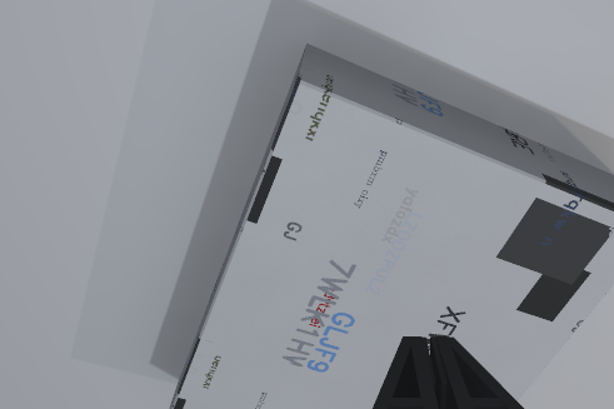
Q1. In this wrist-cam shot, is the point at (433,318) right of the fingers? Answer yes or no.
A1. Yes.

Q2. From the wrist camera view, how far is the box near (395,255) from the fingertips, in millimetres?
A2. 90 millimetres.

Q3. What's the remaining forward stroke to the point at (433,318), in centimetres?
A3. 9.9 centimetres.

